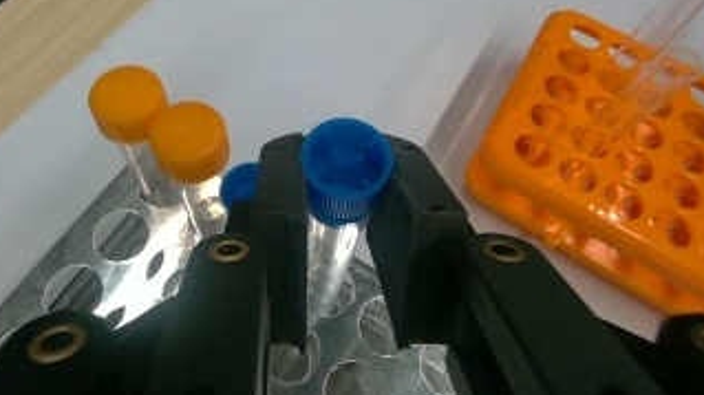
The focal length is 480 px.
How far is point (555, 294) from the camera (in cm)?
6.0
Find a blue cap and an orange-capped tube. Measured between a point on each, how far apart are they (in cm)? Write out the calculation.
Blue cap: at (347, 159), depth ≈ 9.5 cm
Orange-capped tube: at (188, 137), depth ≈ 12.6 cm
Gap in the image plane ≈ 3.9 cm
Depth gap = 12.6 − 9.5 = 3.1 cm
Total distance = √(gap in the image plane² + depth gap²) = √(3.9² + 3.1²) = 5.0 cm
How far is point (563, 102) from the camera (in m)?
0.24
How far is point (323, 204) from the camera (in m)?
0.09
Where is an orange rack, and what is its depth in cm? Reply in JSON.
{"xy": [645, 208], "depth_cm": 21.5}
